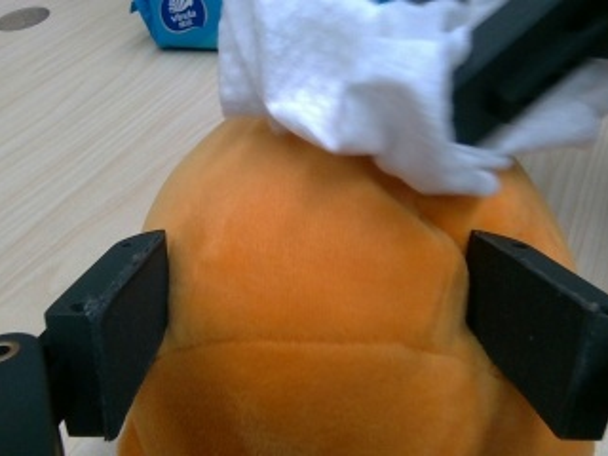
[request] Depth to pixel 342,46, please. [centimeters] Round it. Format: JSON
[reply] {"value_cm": 7}
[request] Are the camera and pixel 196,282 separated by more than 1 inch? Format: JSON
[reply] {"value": true}
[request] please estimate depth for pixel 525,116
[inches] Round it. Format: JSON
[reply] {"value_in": 4}
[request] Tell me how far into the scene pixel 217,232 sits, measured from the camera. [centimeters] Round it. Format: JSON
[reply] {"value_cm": 8}
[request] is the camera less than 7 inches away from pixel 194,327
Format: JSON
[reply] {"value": true}
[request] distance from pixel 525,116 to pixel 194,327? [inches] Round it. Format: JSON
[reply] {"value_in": 3}
